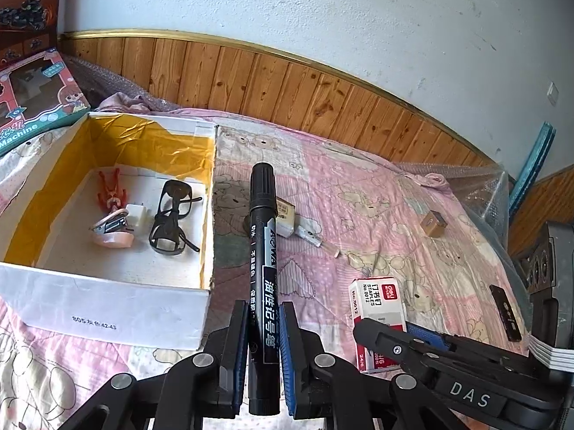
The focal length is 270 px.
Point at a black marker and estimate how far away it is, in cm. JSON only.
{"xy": [263, 342], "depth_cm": 10.9}
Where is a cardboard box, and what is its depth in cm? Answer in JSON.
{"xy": [63, 283], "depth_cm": 16.0}
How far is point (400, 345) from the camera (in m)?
0.130
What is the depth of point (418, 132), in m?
0.717
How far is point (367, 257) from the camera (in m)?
0.448
